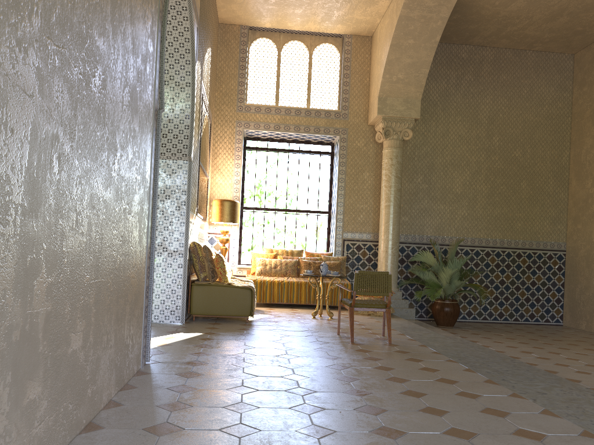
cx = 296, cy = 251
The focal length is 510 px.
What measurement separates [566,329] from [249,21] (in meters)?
12.7

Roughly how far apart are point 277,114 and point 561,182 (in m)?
8.90

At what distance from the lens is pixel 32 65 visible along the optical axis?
2.74 metres

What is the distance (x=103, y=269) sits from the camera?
168 inches

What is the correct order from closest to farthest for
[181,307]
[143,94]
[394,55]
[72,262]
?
[72,262], [143,94], [181,307], [394,55]

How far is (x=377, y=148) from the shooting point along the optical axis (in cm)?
1519

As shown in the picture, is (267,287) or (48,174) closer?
(48,174)

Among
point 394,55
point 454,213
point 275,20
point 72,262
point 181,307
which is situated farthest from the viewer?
point 454,213

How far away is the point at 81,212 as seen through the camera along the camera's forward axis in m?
3.64

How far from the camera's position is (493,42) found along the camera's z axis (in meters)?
15.2

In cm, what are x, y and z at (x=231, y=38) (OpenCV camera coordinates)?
(-190, -614, 1481)

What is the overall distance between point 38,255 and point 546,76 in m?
16.6

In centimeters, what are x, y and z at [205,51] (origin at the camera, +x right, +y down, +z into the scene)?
(-204, -447, 1149)

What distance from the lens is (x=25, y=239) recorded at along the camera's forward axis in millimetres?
2749

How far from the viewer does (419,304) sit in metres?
15.3

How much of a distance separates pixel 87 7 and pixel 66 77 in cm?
68

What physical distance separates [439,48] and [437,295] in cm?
765

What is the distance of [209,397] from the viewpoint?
4.95m

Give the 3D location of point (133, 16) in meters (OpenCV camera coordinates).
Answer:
(-1.55, -2.22, 4.84)

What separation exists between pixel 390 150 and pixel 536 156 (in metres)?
4.88

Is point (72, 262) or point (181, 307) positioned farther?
point (181, 307)

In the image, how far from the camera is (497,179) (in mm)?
15513

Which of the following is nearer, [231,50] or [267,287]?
[267,287]
